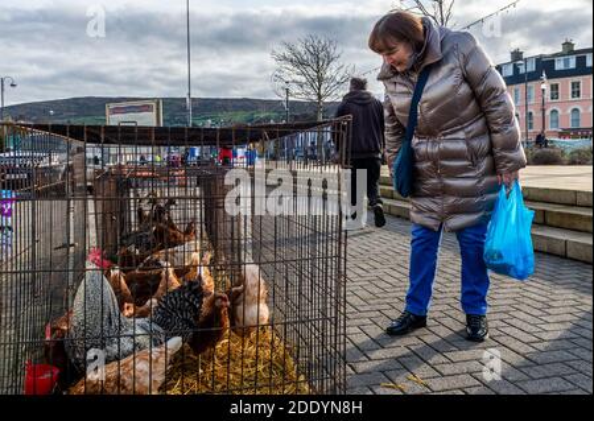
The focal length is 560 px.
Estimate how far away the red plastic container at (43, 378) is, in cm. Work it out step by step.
Endpoints: (24, 377), (58, 377)
Real span ≈ 17.7 cm
Span in the image = 58 - 24 = 34 px
Distance = focal length · real span / span in the image = 560 · 17.7 / 34 = 291.5 cm
